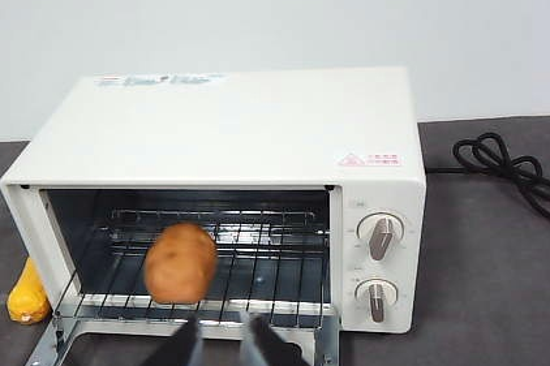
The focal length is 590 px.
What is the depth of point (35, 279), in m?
0.65
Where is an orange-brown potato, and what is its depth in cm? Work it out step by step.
Position in the image: (180, 266)
Opposite edges: (180, 224), (180, 302)
Size in the image = 302 - 224 = 78 px
Physical size ≈ 7.2 cm
Depth = focal length * physical size / size in the image = 590 * 7.2 / 78 = 54.5 cm
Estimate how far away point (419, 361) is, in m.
0.57
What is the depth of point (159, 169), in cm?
50.0
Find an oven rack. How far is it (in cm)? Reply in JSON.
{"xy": [273, 268], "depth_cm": 63.4}
